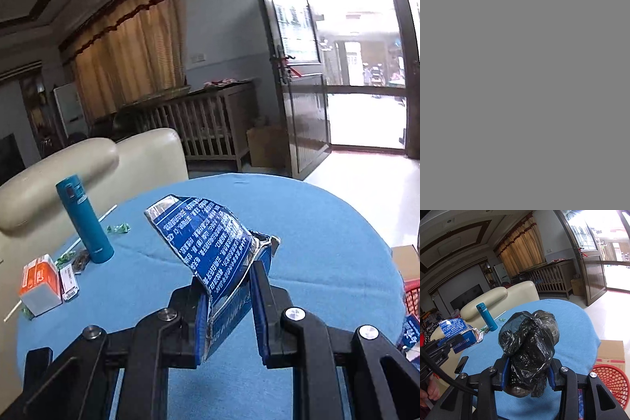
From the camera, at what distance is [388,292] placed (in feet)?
0.95

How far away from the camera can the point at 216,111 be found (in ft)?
6.52

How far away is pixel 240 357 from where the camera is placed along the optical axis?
0.28 m

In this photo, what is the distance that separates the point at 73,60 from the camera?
10.202ft

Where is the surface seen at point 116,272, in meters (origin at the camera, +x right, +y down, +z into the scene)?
(-0.204, 0.134, 0.492)

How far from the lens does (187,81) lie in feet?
8.57

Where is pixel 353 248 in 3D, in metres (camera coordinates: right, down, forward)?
(0.264, 0.072, 0.393)

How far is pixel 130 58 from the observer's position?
2.69 metres

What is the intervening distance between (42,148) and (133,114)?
2.13 meters

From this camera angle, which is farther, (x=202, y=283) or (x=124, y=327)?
(x=124, y=327)

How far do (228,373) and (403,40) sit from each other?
261.5cm

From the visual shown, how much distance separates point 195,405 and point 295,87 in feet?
6.01

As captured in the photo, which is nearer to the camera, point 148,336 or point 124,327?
point 148,336

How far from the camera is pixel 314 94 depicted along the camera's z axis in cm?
176.0

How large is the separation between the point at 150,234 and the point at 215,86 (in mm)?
1675

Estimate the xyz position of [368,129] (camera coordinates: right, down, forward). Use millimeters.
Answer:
(1726, -889, 2169)

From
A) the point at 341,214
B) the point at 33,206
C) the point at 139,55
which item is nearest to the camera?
the point at 341,214

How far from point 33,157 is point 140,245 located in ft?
12.79

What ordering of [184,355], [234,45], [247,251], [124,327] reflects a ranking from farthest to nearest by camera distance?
[234,45]
[124,327]
[247,251]
[184,355]

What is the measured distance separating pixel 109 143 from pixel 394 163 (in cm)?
233.4

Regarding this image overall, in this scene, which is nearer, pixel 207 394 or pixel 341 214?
pixel 207 394

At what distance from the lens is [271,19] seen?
119.5 cm

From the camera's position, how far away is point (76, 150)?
0.70 metres
